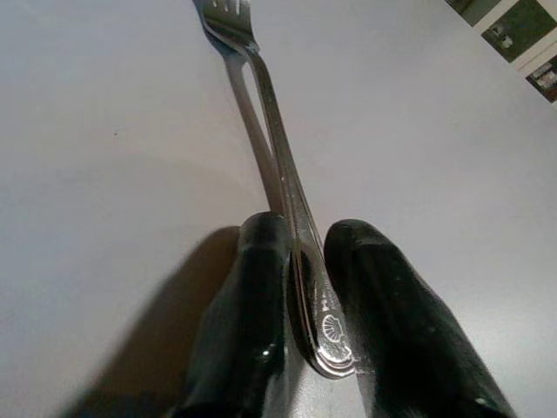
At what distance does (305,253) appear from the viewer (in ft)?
0.358

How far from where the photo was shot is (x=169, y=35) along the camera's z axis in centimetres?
13.6

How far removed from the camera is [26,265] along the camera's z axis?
0.075m

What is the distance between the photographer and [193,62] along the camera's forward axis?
0.138 metres

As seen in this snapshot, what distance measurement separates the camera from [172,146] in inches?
4.33

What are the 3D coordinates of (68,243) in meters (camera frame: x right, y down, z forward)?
(-0.049, 0.009, 0.082)

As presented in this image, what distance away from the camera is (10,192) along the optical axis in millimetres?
81

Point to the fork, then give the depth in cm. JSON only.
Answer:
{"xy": [269, 112], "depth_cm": 13.6}

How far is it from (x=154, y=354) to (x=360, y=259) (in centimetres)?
5.1

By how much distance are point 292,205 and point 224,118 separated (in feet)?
0.143

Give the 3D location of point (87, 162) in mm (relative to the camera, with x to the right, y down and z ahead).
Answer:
(-51, -11, 93)

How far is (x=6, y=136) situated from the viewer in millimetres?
87

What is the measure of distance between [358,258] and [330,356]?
3.4cm

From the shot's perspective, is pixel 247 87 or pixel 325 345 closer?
pixel 325 345

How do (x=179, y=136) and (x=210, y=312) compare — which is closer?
(x=210, y=312)

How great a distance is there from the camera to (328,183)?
5.34 inches

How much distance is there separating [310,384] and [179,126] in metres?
0.087

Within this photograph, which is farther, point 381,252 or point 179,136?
point 179,136
